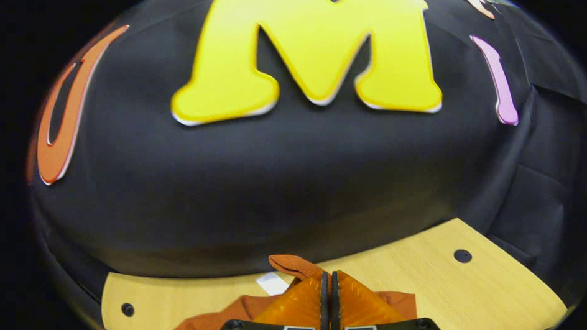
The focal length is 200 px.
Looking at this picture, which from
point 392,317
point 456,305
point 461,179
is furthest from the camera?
point 461,179

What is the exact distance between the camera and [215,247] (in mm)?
246

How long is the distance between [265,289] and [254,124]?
1.068ft

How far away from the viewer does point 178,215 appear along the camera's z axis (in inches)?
8.36

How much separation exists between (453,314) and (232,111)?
1.543 feet

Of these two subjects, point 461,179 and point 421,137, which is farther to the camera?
point 461,179

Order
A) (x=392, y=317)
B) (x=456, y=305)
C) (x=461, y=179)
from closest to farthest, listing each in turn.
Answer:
(x=392, y=317) < (x=456, y=305) < (x=461, y=179)

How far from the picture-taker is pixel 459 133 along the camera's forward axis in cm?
23.9

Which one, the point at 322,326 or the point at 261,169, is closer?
the point at 322,326

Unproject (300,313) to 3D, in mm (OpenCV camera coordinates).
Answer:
(-1, 80, 71)

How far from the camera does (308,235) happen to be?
269 millimetres

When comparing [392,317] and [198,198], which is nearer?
[392,317]

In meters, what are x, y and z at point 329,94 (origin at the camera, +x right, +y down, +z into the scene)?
(0.035, -0.086, 0.198)

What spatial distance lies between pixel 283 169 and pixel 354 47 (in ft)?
0.58

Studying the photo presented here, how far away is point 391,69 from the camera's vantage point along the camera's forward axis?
19.3cm

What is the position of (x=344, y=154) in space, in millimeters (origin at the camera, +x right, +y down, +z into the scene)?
(58, -14, 221)

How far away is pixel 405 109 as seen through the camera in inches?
8.40

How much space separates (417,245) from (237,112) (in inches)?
18.25

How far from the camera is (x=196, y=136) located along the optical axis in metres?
0.19

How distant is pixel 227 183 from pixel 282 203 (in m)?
0.07

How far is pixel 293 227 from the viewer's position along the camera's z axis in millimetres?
253

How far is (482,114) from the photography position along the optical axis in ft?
0.76

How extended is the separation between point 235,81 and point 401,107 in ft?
0.63
